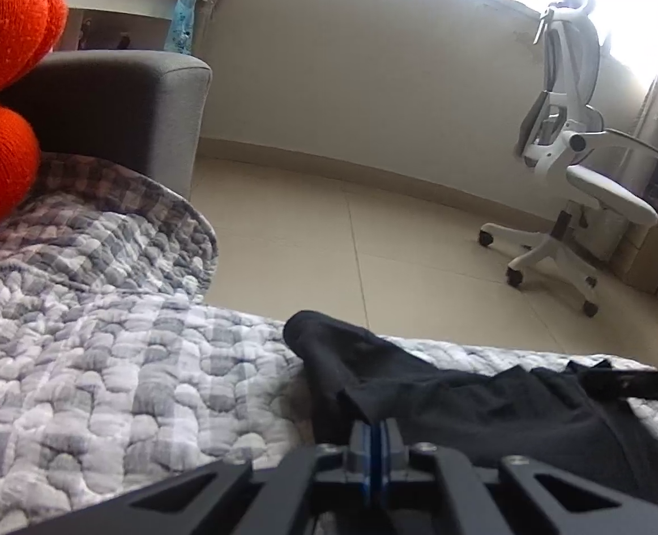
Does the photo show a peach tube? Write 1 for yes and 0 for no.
0
Where in the image can you see the white office chair?
[575, 173]
What's the distance from my viewpoint to point [323, 87] (m)? Number only.
1.785
Which is farther away in this picture, the grey-and-white quilted cover at [94, 372] or point [640, 307]?
point [640, 307]
